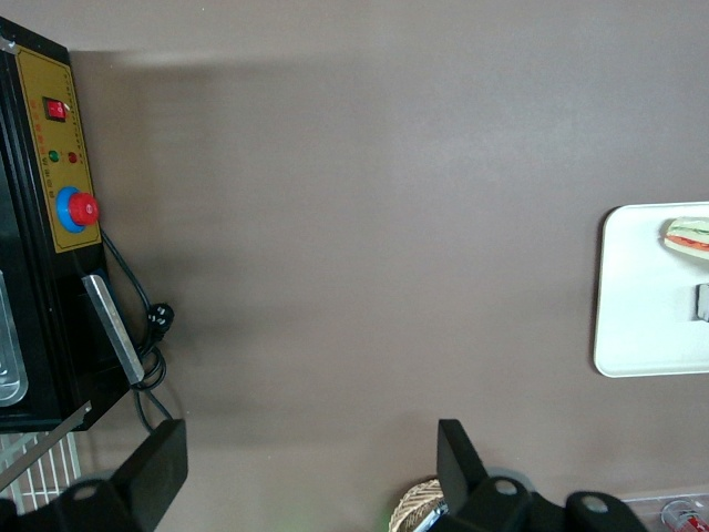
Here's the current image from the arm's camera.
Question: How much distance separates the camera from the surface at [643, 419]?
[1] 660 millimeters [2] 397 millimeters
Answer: 1

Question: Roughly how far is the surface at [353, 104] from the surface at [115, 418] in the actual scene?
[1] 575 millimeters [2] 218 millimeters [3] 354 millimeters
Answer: 1

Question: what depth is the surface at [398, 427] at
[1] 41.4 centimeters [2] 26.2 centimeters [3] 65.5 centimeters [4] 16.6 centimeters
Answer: 3

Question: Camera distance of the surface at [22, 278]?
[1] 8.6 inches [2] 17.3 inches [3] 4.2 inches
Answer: 2

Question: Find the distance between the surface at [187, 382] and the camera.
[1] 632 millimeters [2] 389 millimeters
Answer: 1

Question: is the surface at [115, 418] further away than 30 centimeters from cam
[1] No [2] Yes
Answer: 2

